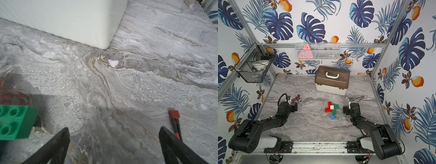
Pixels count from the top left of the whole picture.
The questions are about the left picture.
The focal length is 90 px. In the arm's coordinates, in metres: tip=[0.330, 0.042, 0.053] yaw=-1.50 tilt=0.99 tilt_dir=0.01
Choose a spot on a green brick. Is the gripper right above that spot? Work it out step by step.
Green brick: at (9, 122)
Where the gripper would land: (112, 133)
Error right in the picture ≈ -0.117 m
Error up in the picture ≈ 0.007 m
Picture right, in the arm's axes = (cos(yaw), sin(yaw)) = (cos(-1.50), sin(-1.50)) = (0.071, -0.997)
Picture up, in the arm's axes = (-sin(yaw), cos(yaw)) = (0.997, 0.071)
Move = error right × picture right + error up × picture up = -0.117 × (0.071, -0.997) + 0.007 × (0.997, 0.071) = (-0.001, 0.117) m
Target = tip + move = (0.330, 0.042) + (-0.001, 0.117) = (0.329, 0.159) m
Distance to move = √((-0.001)² + 0.117²) = 0.117 m
Lined up (within 0.02 m)? 0.117 ≥ 0.02, so no
